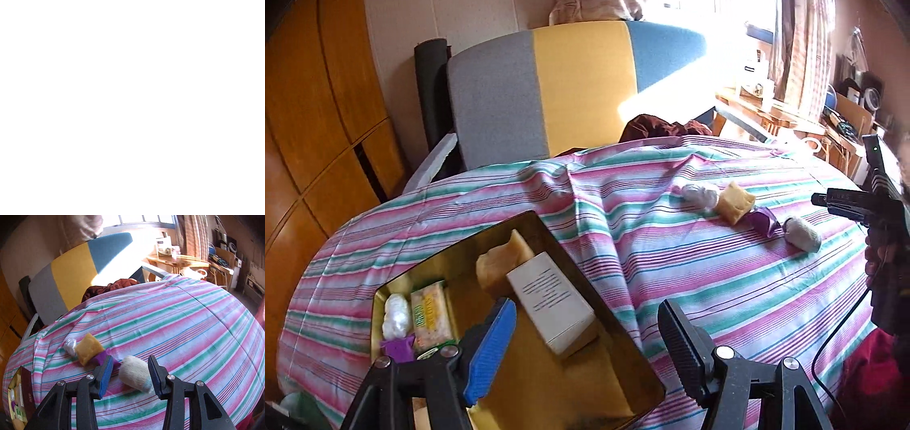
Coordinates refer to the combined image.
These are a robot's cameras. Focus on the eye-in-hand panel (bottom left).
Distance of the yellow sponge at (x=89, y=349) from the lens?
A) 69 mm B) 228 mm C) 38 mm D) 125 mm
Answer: B)
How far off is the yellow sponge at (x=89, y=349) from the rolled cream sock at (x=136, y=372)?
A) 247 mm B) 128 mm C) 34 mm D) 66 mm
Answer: B)
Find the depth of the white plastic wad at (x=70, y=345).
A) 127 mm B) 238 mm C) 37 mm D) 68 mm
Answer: B)
